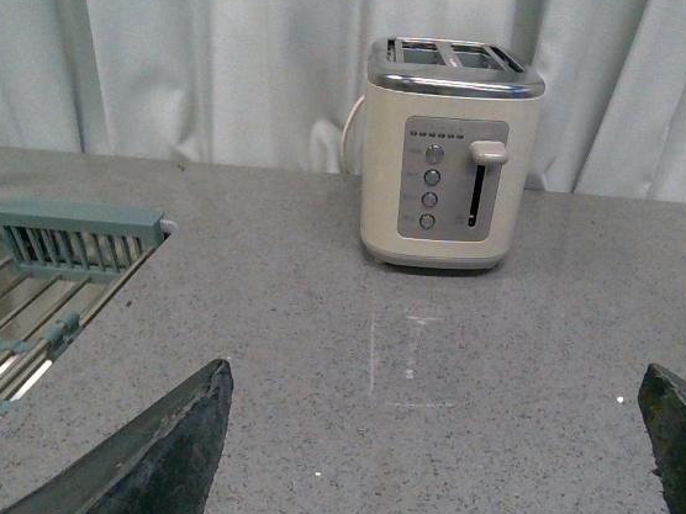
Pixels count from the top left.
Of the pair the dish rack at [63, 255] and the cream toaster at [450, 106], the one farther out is the dish rack.
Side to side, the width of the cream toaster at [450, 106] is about 143mm.
